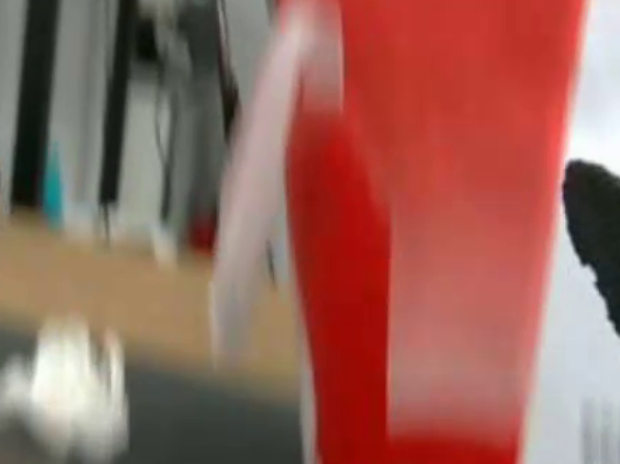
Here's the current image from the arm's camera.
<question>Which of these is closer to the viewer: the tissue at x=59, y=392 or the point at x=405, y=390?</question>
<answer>The point at x=405, y=390.</answer>
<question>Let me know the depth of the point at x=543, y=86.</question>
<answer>18.6 centimetres.</answer>
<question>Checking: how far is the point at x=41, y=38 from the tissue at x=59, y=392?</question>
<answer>59.5 centimetres.</answer>
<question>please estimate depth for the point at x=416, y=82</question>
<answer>20.0 centimetres.</answer>
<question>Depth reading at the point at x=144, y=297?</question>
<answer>72.0 centimetres.</answer>
